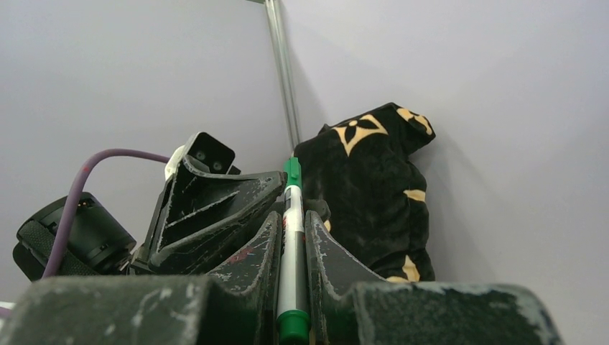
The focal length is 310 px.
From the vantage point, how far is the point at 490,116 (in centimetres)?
64.6

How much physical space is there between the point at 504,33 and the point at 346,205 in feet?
1.53

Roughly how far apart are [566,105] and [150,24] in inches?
34.29

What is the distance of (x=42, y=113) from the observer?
0.55m

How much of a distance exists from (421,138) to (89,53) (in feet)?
2.34

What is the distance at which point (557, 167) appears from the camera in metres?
0.58

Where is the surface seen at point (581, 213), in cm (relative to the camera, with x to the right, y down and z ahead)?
(51.1, 7.1, 56.6)

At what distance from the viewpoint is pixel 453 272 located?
0.76 meters

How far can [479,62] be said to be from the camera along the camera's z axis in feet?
2.11

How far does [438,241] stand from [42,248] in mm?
766

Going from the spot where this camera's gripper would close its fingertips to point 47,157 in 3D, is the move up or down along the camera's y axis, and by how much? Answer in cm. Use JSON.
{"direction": "up", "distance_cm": 5.1}

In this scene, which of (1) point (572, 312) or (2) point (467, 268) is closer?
(1) point (572, 312)

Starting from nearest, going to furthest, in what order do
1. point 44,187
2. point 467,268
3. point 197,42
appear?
point 44,187 < point 467,268 < point 197,42

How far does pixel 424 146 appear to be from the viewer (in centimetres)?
75.3

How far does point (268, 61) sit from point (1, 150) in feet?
2.17

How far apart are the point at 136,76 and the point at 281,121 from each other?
0.43 metres

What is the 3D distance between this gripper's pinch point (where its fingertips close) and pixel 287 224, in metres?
0.009

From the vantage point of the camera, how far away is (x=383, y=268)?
623mm

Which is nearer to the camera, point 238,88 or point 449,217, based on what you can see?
point 449,217

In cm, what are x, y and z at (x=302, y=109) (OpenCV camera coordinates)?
(-0.6, -20.9, 100.4)

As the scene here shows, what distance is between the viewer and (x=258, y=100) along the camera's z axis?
2.996 ft

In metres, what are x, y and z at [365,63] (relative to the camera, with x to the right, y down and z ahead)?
(0.161, -0.295, 0.824)

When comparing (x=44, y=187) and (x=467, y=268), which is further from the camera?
(x=467, y=268)

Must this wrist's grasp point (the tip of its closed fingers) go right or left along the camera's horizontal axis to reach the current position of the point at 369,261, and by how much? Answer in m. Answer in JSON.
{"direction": "right", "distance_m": 0.132}

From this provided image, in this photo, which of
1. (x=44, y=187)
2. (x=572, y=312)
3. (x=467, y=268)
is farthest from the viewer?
(x=467, y=268)

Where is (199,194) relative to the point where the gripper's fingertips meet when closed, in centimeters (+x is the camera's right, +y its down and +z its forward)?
(-6.4, -0.8, 5.2)

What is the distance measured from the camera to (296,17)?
95.7 cm
